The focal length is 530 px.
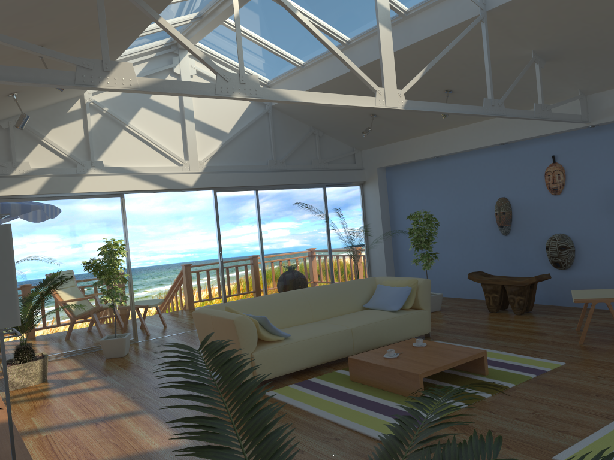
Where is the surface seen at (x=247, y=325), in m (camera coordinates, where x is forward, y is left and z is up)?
(4.46, 0.50, -0.80)

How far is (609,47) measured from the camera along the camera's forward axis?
17.3 feet

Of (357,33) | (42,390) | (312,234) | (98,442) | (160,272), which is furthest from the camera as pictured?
(160,272)

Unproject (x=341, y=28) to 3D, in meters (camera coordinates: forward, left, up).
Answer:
(6.47, -0.42, 2.46)

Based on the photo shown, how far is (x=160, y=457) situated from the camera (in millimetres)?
3301

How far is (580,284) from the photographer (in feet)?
21.8

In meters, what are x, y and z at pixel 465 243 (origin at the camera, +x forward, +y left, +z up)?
(8.00, -2.39, -0.20)

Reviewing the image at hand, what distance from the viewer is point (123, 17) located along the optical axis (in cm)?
417

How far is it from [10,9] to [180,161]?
173 inches

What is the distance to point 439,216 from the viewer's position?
836 cm

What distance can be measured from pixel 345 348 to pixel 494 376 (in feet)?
4.50

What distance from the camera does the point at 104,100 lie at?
22.7ft

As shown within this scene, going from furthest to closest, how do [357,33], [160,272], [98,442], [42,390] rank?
[160,272] → [357,33] → [42,390] → [98,442]

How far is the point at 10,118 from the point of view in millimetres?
6236

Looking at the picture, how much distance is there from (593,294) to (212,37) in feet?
18.6

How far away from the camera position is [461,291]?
8.12 metres

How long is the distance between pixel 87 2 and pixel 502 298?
18.6ft

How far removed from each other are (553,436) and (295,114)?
638 centimetres

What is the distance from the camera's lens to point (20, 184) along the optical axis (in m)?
6.23

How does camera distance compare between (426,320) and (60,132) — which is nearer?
(426,320)

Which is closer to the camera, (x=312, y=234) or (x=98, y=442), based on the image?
(x=98, y=442)

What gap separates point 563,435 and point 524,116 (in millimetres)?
3396

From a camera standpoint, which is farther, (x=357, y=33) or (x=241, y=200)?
(x=241, y=200)
